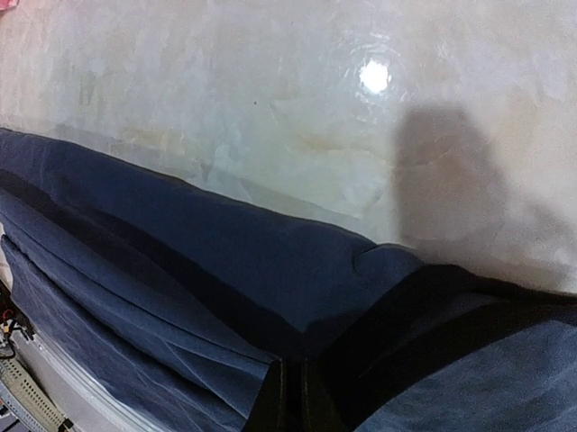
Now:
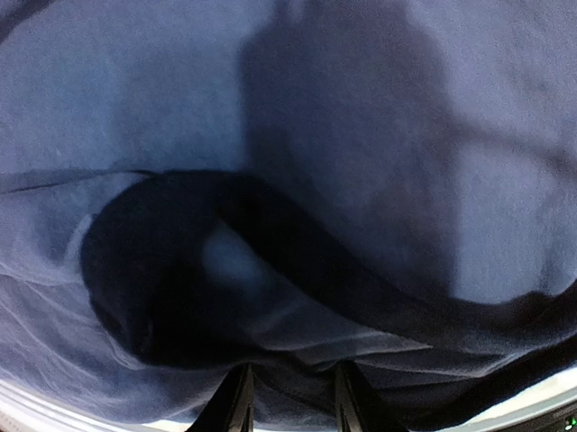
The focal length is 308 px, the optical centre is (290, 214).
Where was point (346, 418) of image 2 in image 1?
on the gripper
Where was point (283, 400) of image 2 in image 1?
out of view
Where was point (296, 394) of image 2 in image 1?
out of view
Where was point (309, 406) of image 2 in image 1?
out of view
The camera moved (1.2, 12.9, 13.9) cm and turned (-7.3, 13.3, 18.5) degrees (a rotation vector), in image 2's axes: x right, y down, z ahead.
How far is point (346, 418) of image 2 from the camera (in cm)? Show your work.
Match in image 1: it moves with the camera, so can't triangulate
Depth by eye ≈ 7.4 cm
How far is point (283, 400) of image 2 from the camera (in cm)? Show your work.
Match in image 1: out of view, so can't triangulate
Depth by eye ≈ 9.8 cm
